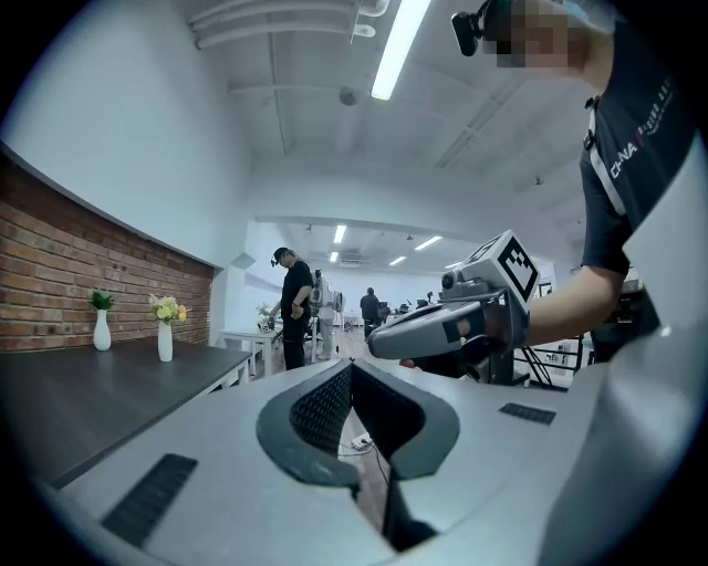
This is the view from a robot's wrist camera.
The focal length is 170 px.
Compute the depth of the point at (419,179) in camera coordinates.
Estimated at 226.1 cm.

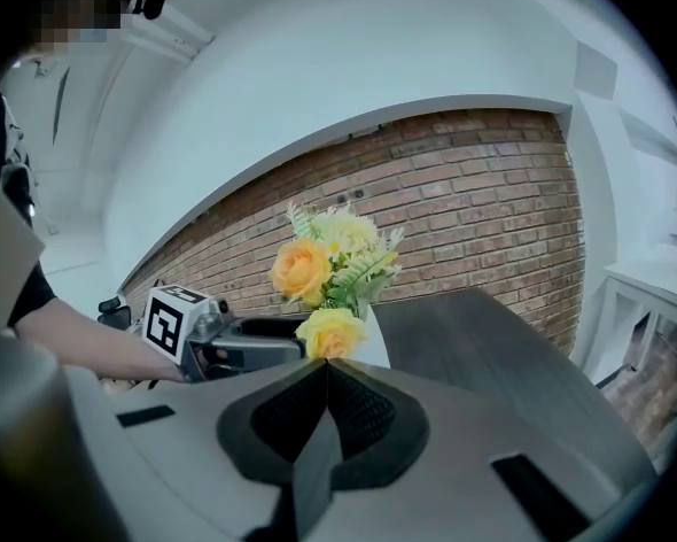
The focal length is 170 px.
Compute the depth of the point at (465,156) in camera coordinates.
Estimated at 50.7 cm.

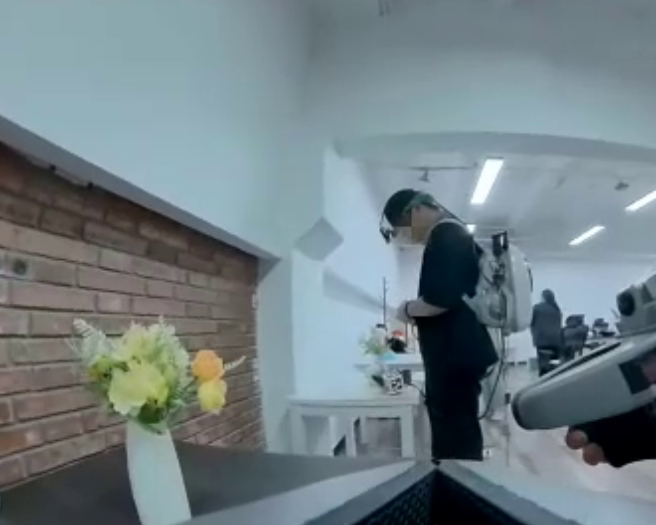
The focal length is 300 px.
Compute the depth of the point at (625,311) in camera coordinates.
Estimated at 14.2 cm.

